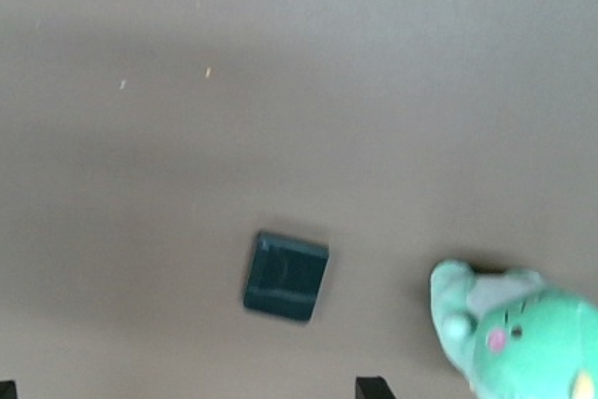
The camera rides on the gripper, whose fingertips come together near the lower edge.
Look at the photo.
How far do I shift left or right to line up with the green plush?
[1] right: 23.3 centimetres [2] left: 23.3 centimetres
1
